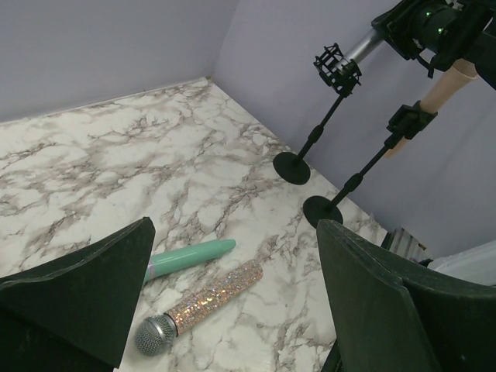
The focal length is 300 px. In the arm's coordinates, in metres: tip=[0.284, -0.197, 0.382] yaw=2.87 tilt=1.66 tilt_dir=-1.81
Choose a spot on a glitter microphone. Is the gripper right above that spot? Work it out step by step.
Glitter microphone: pixel (156, 335)
Going straight down, the gripper lands: below the picture
Gap right in the picture ≈ 0.004 m
Gap up in the picture ≈ 0.054 m
Picture right, in the arm's axes = (cos(yaw), sin(yaw)) = (cos(2.87), sin(2.87)) = (-0.963, 0.268)
Picture up, in the arm's axes = (-sin(yaw), cos(yaw)) = (-0.268, -0.963)
Move = gap right * picture right + gap up * picture up = 0.004 * (-0.963, 0.268) + 0.054 * (-0.268, -0.963) = (-0.018, -0.051) m
New position = tip + move = (0.284, -0.197) + (-0.018, -0.051) = (0.266, -0.248) m
Length of the move = sqrt((-0.018)^2 + (-0.051)^2) = 0.054 m
Lined up (within 0.02 m)? 0.054 >= 0.02, so no
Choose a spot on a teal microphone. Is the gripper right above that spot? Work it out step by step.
Teal microphone: pixel (166, 263)
Going straight down, the gripper lands: below the picture
Gap right in the picture ≈ -0.003 m
Gap up in the picture ≈ 0.166 m
Picture right, in the arm's axes = (cos(yaw), sin(yaw)) = (cos(2.87), sin(2.87)) = (-0.963, 0.268)
Picture up, in the arm's axes = (-sin(yaw), cos(yaw)) = (-0.268, -0.963)
Move = gap right * picture right + gap up * picture up = -0.003 * (-0.963, 0.268) + 0.166 * (-0.268, -0.963) = (-0.042, -0.161) m
New position = tip + move = (0.284, -0.197) + (-0.042, -0.161) = (0.242, -0.358) m
Length of the move = sqrt((-0.042)^2 + (-0.161)^2) = 0.166 m
Lined up (within 0.02 m)? 0.166 >= 0.02, so no
